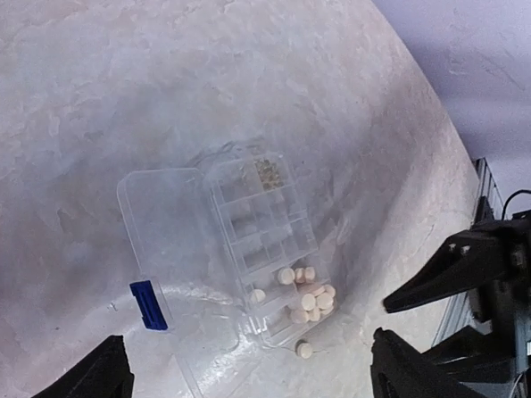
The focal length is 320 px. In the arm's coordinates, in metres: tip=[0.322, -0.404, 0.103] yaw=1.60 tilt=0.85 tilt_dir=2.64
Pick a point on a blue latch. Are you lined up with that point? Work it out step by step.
Blue latch: pixel (148, 306)
Where the gripper would land if it went straight down: (168, 317)
Error right in the picture ≈ -0.020 m
Error up in the picture ≈ 0.011 m
Picture right, in the arm's axes = (cos(yaw), sin(yaw)) = (cos(1.60), sin(1.60)) = (-0.029, 1.000)
Picture up, in the arm's axes = (-sin(yaw), cos(yaw)) = (-1.000, -0.029)
Move = error right × picture right + error up × picture up = -0.020 × (-0.029, 1.000) + 0.011 × (-1.000, -0.029) = (-0.010, -0.020) m
Target = tip + move = (0.322, -0.404) + (-0.010, -0.020) = (0.312, -0.424) m
Length of the move = √((-0.010)² + (-0.020)²) = 0.022 m
Lined up (within 0.02 m)? 0.022 ≥ 0.02, so no
